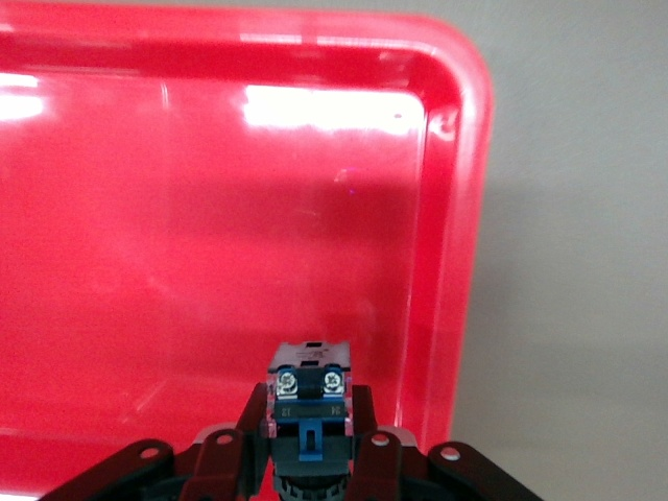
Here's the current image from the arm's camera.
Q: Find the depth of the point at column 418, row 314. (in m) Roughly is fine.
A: 0.21 metres.
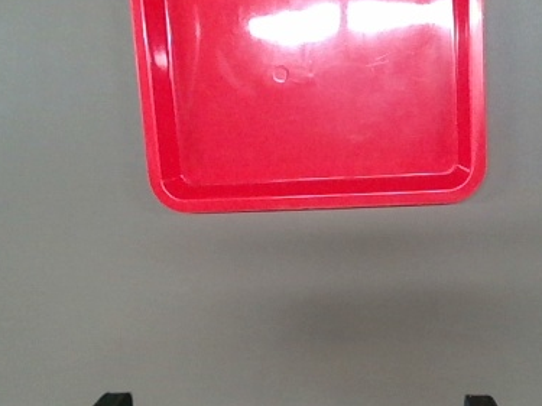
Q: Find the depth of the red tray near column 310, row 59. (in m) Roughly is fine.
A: 0.55 metres.
